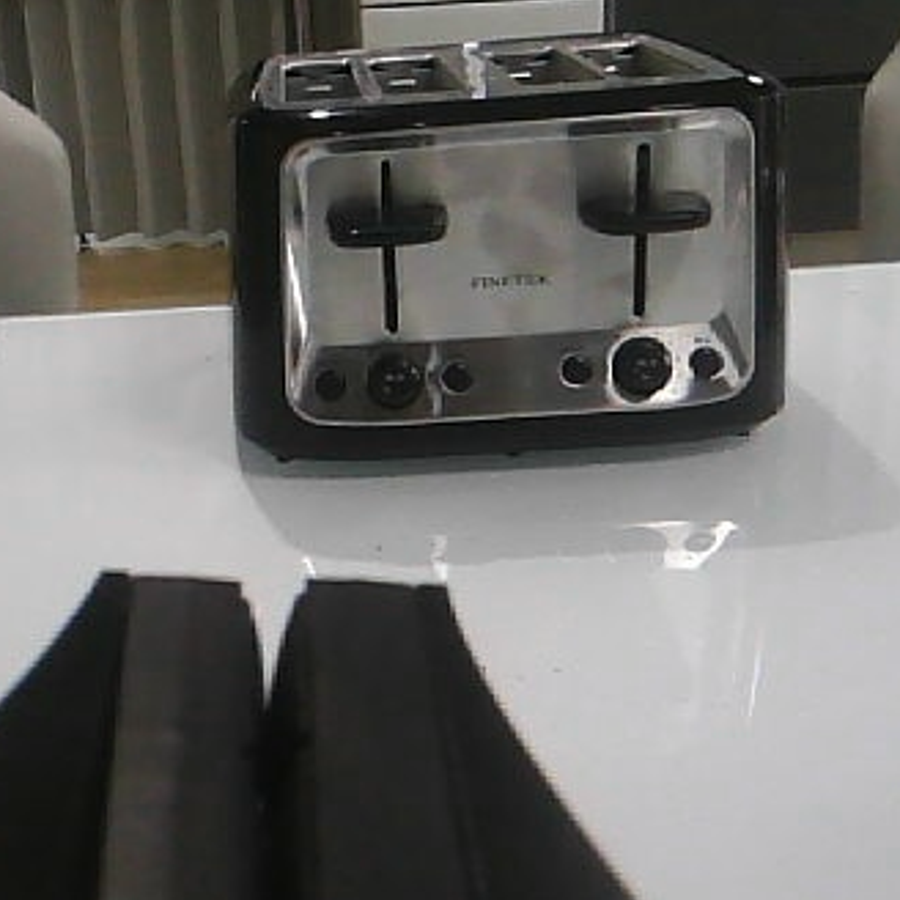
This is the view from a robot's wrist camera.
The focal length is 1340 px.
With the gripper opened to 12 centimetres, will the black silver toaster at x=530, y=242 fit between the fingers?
no

